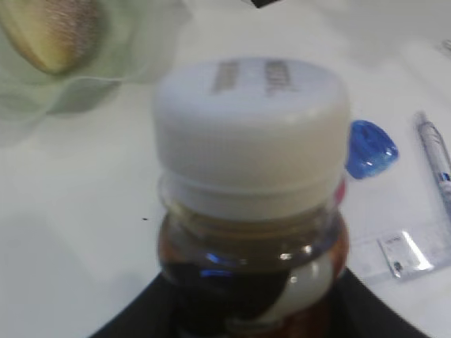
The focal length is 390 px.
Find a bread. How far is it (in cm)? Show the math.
Location: (54, 33)
Edge pixels: (8, 37), (98, 37)
Apparent span = 98 - 8 = 90 px
True span ≈ 6.0 cm
Depth = focal length · true span / apparent span = 390 · 6.0 / 90 = 26.0 cm
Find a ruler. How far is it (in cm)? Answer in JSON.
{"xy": [407, 253], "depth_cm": 25.0}
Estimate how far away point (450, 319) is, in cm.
25.3
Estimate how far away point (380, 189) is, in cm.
28.7
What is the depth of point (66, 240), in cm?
24.7
